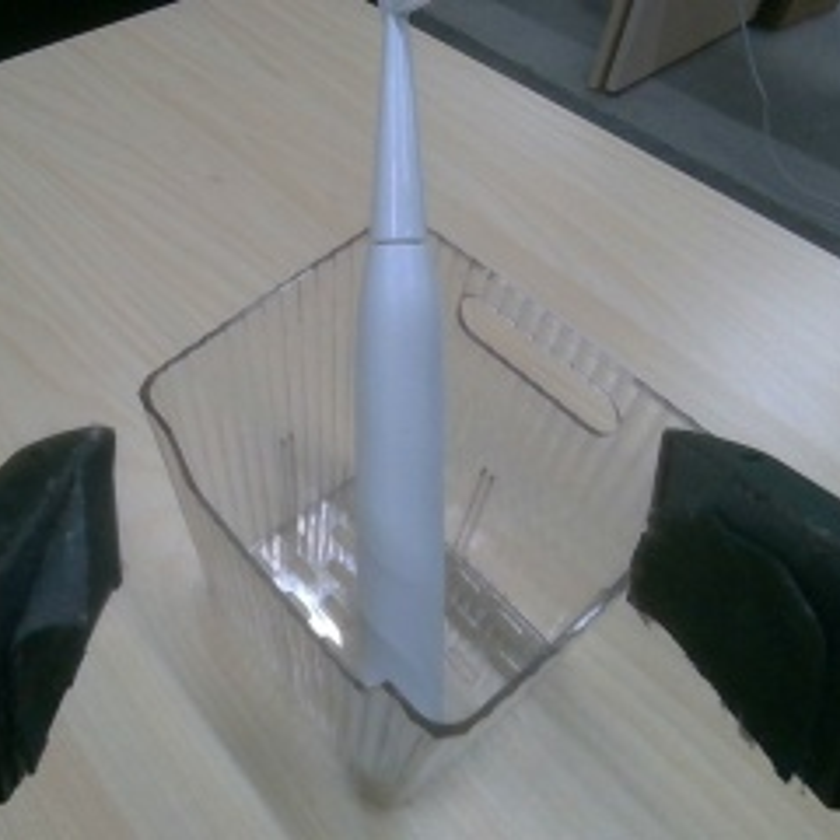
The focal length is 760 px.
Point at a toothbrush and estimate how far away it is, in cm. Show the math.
Location: (400, 365)
Edges: (358, 360), (439, 360)
Apparent span = 439 - 358 = 81 px
True span ~ 2.1 cm
Depth = focal length * true span / apparent span = 760 * 2.1 / 81 = 19.7 cm
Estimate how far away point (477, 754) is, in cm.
23.3
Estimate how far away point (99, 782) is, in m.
0.23
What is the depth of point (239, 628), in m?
0.25
